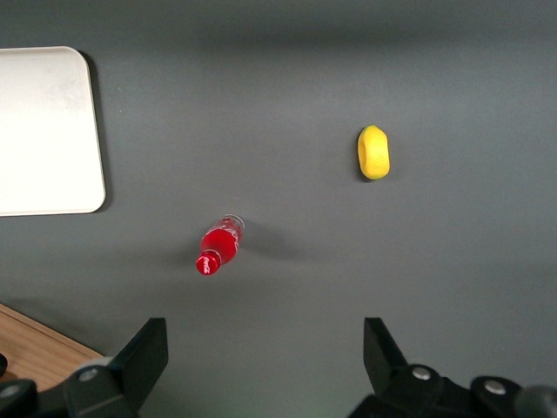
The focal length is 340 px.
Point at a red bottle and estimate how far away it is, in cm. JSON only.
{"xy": [217, 246], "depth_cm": 44.0}
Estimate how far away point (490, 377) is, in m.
0.092
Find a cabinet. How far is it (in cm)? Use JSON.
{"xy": [36, 356], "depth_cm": 56.1}
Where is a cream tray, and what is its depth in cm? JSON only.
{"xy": [43, 131], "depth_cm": 56.0}
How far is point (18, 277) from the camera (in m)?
0.608
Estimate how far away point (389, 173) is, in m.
0.576
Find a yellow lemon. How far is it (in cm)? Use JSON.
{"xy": [373, 152], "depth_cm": 51.8}
